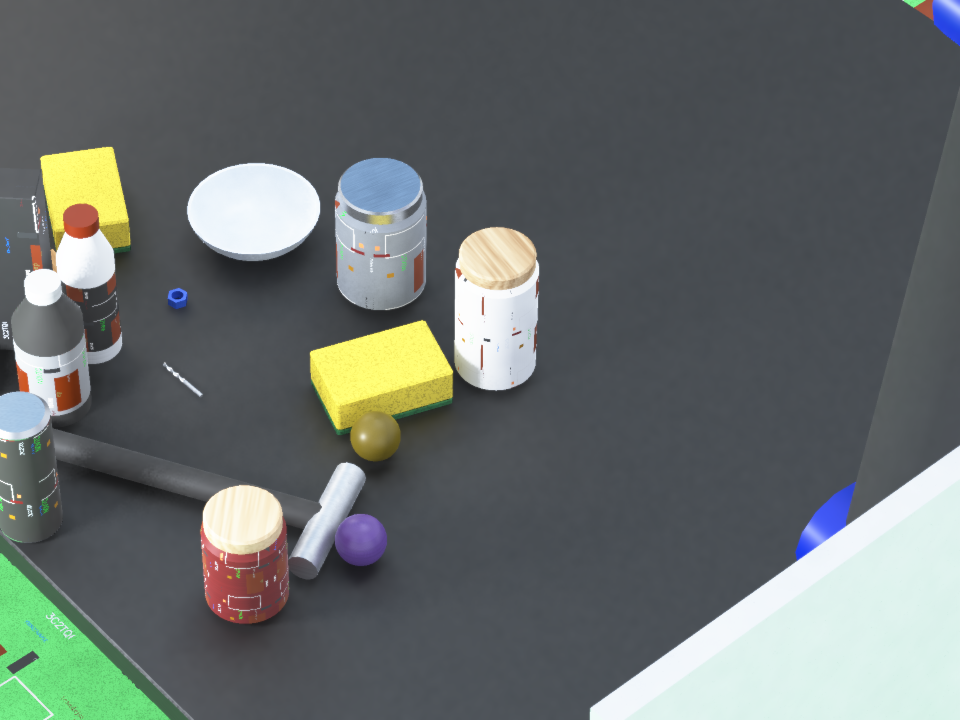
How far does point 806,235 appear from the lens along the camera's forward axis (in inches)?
114.17

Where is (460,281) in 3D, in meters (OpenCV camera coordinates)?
(-0.016, -0.066, 2.684)

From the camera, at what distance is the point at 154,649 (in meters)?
2.555

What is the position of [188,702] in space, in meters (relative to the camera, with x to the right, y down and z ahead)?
(-0.231, 0.271, 2.518)

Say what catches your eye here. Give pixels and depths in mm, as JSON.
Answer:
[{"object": "bottle", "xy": [52, 348], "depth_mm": 2653}, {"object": "ball", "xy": [375, 436], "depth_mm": 2669}]

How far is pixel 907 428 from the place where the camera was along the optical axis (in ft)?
7.389

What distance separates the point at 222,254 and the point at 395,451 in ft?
0.922

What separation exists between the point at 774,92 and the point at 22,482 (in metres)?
0.875

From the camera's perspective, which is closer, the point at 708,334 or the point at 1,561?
the point at 708,334

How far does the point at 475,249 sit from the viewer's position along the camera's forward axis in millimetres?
2683

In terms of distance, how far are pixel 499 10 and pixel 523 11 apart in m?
0.024

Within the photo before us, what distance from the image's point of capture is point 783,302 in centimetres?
283.9

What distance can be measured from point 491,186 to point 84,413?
457 millimetres

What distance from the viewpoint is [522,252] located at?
105.56 inches

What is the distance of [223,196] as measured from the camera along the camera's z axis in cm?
290.5

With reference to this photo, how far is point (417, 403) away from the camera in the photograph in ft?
8.953

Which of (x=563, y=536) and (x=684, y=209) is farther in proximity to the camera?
(x=684, y=209)

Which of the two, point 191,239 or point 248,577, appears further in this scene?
point 191,239
